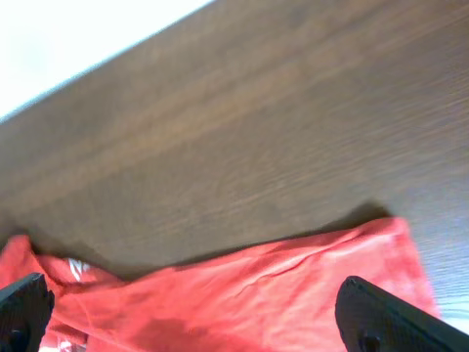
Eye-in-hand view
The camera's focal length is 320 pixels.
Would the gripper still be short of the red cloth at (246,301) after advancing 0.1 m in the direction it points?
yes
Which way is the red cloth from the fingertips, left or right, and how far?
Approximately 0.061 m to the right.
